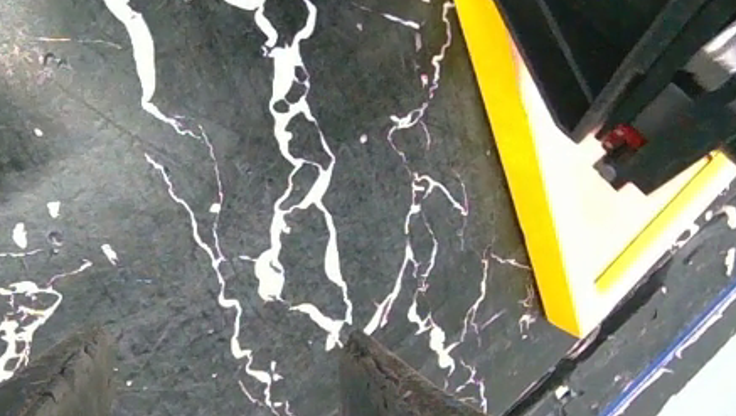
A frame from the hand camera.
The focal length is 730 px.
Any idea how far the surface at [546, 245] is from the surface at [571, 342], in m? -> 0.103 m
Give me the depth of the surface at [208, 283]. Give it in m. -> 0.237 m
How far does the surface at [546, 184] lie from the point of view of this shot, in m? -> 0.316 m
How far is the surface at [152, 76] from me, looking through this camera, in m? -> 0.198 m
